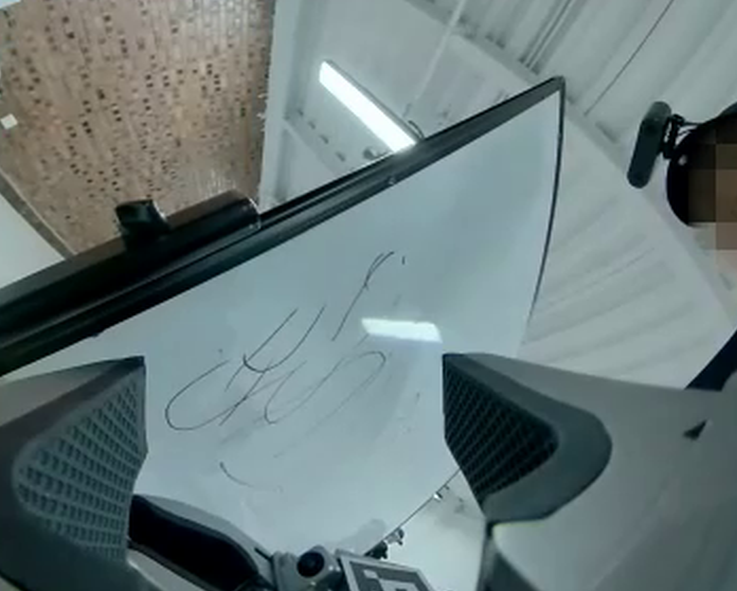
**Question:** Roughly how much farther back than the scribbled board @ x=327, y=344 is point x=532, y=208?
[A] 0.23 m
[B] 0.15 m
**Answer:** A

**Question:** closer one? point x=333, y=151 / point x=475, y=257
[A] point x=475, y=257
[B] point x=333, y=151
**Answer:** A

**Question:** How far away from the viewer does point x=267, y=185 sit?
[A] 24.45 m
[B] 13.17 m
[C] 7.09 m
[D] 3.82 m
**Answer:** D

